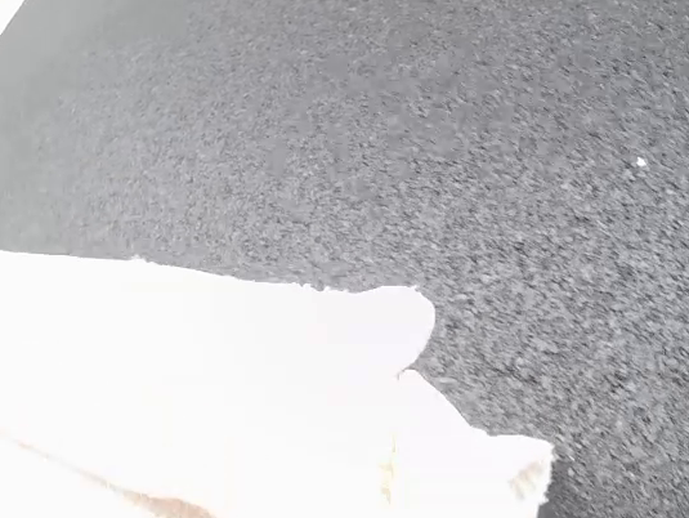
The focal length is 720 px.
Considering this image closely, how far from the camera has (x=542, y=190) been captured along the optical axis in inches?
8.54

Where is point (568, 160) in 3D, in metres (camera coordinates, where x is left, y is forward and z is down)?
(-0.071, 0.216, -0.032)

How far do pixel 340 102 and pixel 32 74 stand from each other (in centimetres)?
39.4

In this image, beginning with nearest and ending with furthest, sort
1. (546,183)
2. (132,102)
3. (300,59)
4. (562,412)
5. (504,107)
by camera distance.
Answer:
(562,412) < (546,183) < (504,107) < (300,59) < (132,102)

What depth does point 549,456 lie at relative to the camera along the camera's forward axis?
174 millimetres

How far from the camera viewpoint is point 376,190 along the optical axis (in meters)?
0.255

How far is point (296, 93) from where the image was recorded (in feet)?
1.016

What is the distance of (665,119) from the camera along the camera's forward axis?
20.4 cm

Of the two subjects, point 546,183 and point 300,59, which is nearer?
point 546,183

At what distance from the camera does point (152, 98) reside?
0.384 meters

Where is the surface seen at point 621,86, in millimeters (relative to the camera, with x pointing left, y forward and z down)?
(-93, 219, -59)

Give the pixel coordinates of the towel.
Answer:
[187, 365]

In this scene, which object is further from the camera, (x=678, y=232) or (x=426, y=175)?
(x=426, y=175)

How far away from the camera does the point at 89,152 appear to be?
0.398 m

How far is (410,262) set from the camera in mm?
231

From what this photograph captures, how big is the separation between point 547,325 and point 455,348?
29mm

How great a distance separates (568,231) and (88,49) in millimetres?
424
